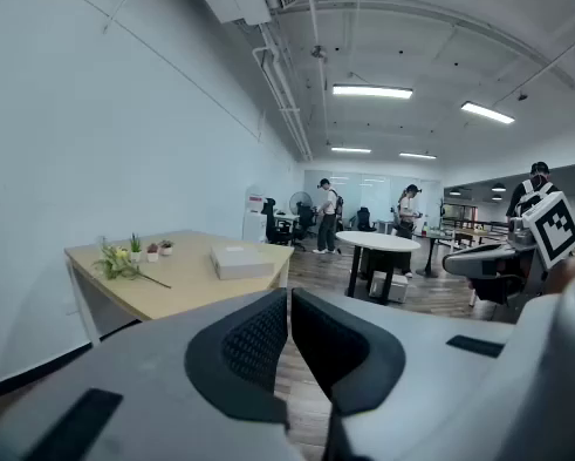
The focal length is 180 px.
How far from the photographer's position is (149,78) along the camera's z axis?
0.746 metres

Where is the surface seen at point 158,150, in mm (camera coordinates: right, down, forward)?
(-960, -560, 1040)

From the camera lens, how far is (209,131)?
1532 millimetres

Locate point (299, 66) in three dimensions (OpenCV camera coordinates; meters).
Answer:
(0.220, -2.795, 2.254)

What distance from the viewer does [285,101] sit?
95.09 inches

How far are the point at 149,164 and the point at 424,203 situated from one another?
678.2 centimetres

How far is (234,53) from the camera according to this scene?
4.985ft

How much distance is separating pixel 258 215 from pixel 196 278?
2050 millimetres

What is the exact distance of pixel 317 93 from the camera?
3.303 metres

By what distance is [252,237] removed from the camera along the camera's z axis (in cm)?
268.8

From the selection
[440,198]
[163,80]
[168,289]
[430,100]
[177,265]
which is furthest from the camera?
[440,198]

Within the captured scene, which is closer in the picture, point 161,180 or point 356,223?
point 161,180

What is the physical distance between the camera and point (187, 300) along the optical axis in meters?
0.488

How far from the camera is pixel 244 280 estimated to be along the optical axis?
0.685 metres

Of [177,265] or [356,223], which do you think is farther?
[356,223]

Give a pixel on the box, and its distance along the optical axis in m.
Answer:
[244, 259], 0.749 m

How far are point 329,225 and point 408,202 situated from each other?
161.2 cm

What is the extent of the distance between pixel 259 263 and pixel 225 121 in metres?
1.849
